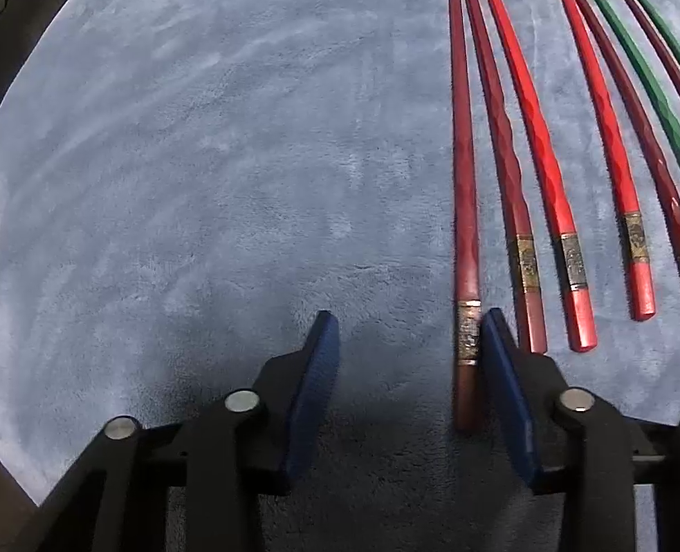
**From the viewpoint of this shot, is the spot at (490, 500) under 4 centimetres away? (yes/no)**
no

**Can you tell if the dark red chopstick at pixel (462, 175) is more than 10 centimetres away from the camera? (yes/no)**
yes

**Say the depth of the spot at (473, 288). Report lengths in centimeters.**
12.8

